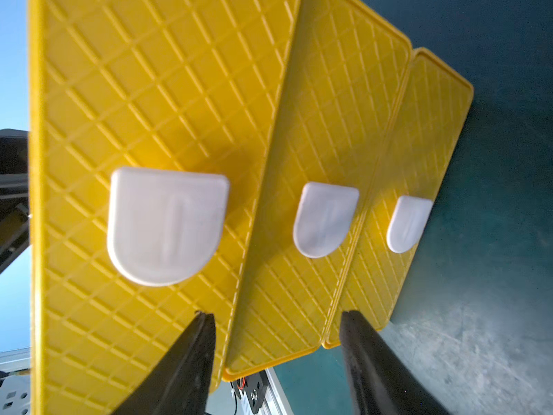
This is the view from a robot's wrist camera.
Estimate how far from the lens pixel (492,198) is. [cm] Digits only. 15.4
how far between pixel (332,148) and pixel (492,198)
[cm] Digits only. 12.1
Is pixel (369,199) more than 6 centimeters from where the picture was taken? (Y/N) Y.
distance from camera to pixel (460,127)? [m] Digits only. 0.157
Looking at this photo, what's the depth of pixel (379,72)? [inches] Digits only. 4.4
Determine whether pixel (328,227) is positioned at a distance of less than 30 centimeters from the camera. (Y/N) Y.
